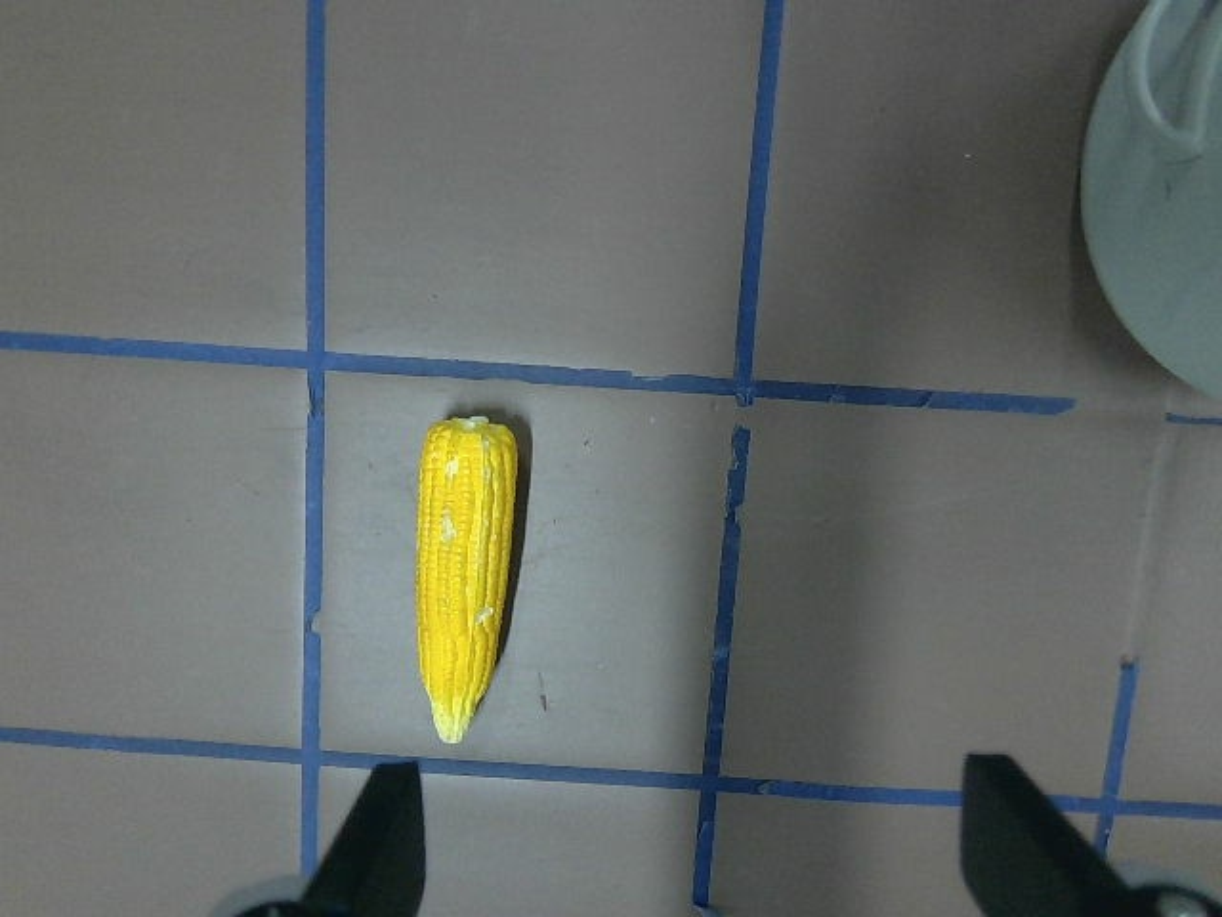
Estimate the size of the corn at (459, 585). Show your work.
Real span ≈ 17.8 cm
Endpoints: (449, 742), (471, 418)
Span in the image = sqrt((471 - 449)^2 + (742 - 418)^2) = 325 px
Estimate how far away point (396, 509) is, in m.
0.50
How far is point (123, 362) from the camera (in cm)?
48.4
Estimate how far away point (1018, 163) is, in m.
0.46
